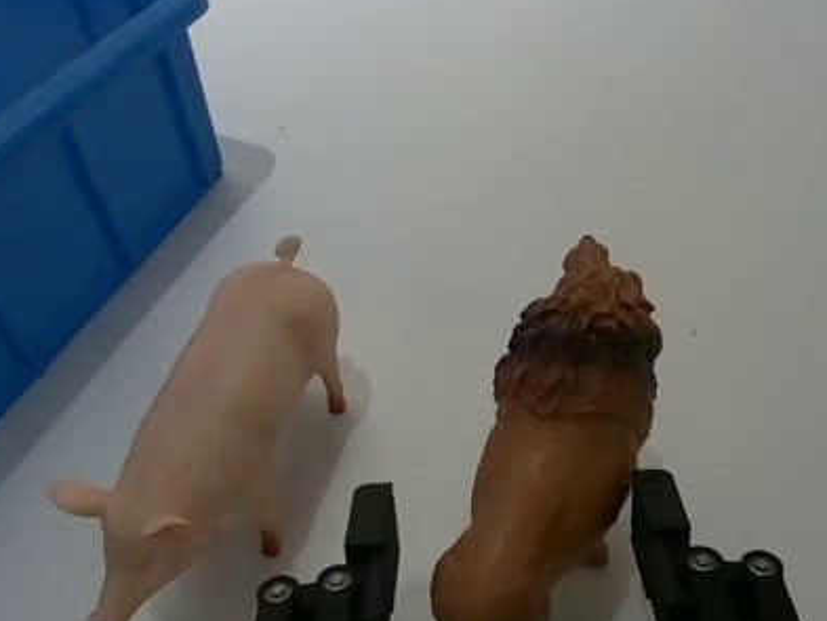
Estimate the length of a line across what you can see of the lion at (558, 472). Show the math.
True size ~ 3.0 cm
Edge pixels: (483, 449), (626, 493)
Size in the image = sqrt((626 - 483)**2 + (493 - 449)**2) = 150 px
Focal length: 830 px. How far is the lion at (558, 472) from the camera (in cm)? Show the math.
Depth = focal length * true size / size in the image = 830 * 3.0 / 150 = 16.6 cm
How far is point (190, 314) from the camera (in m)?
0.26
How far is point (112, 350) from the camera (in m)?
0.25
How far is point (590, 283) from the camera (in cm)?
17.3
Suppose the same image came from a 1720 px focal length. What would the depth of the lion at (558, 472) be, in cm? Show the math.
Depth = focal length * true size / size in the image = 1720 * 3.0 / 150 = 34.4 cm
